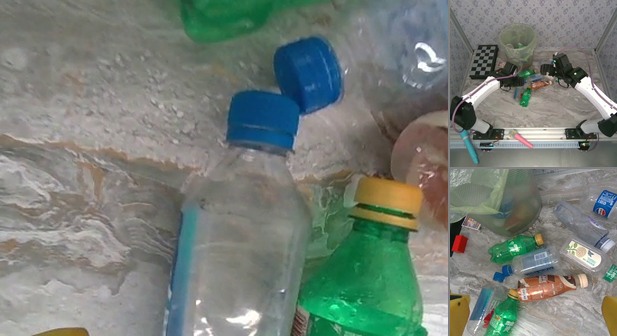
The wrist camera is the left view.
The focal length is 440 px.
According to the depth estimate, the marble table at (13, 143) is 207 millimeters from the camera.
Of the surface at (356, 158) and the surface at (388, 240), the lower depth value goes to the surface at (388, 240).
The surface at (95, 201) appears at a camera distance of 212 millimeters.
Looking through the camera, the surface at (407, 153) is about 203 millimeters away.
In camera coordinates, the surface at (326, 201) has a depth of 227 millimeters.
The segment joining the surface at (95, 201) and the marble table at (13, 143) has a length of 44 millimeters.
